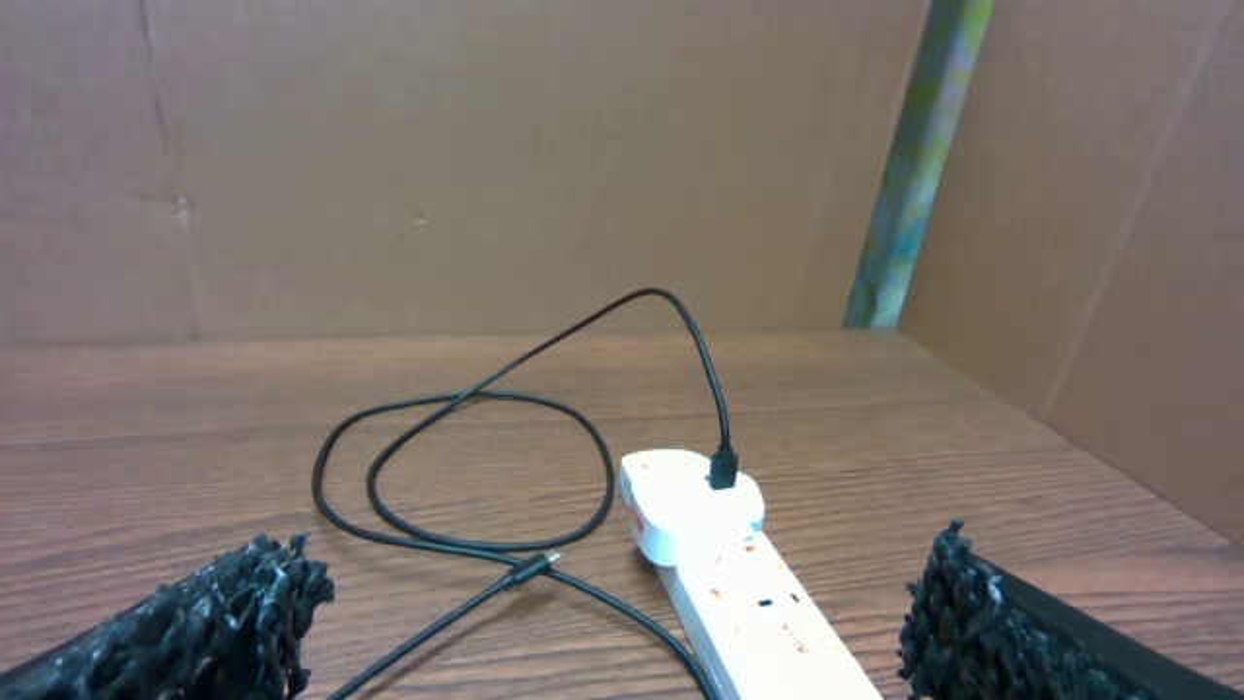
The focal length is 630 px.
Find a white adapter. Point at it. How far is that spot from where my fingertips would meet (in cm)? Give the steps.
Where the fingertips would meet: at (615, 579), depth ≈ 9.5 cm
White adapter: at (770, 650), depth ≈ 28.0 cm
Ahead = object depth - fingertip depth = 28.0 - 9.5 = 18.5 cm
Right of the fingertips ≈ 6.9 cm
Down from the fingertips ≈ 10.0 cm
Distance = √(ahead² + right² + down²) = √(18.5² + 6.9² + 10.0²) = 22.1 cm
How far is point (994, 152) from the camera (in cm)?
59.4
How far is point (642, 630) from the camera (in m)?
0.315
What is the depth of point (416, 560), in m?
0.345
